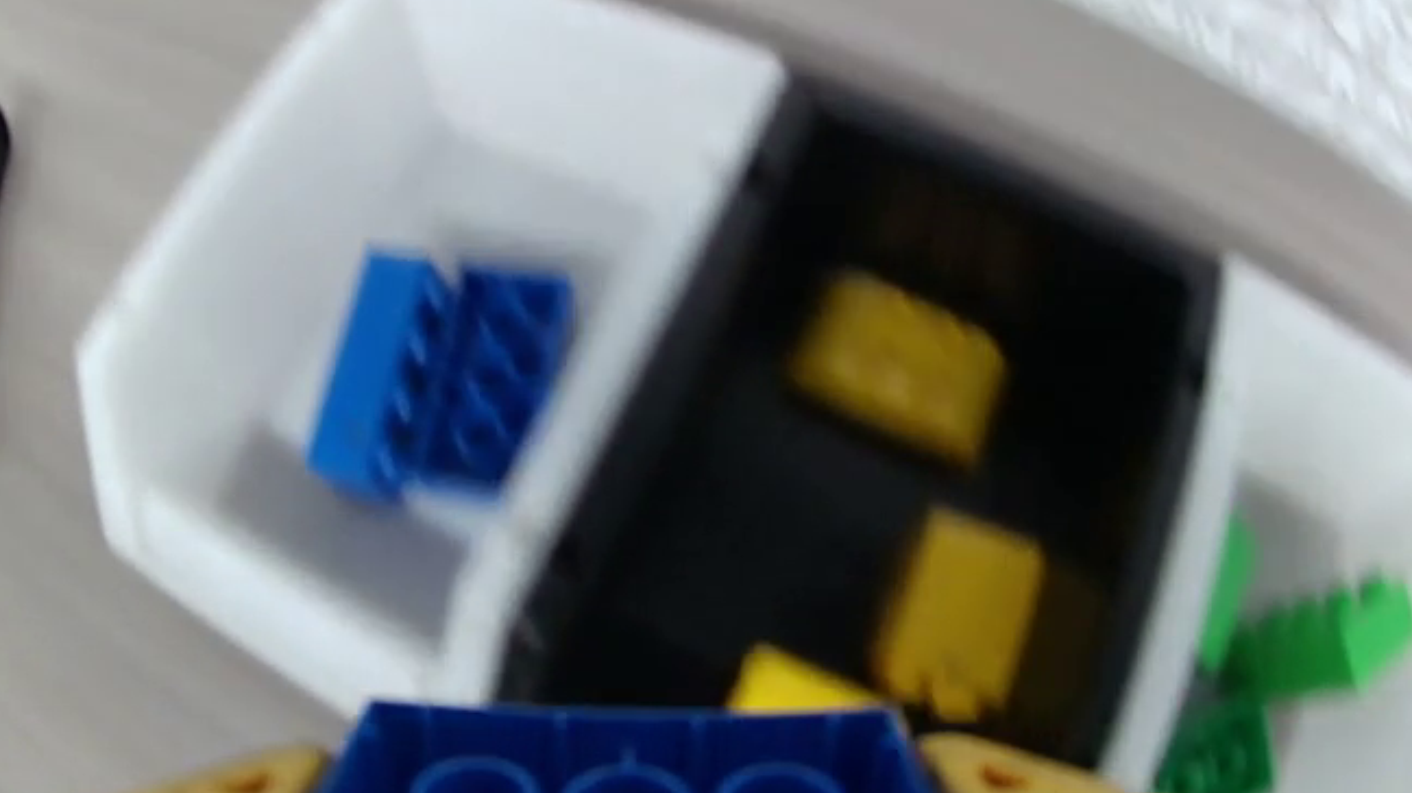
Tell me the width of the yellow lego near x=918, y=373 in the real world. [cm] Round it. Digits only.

4

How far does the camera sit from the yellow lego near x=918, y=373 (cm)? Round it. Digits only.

24

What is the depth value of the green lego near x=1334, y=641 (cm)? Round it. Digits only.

16

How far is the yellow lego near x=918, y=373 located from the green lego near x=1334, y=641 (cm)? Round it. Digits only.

14

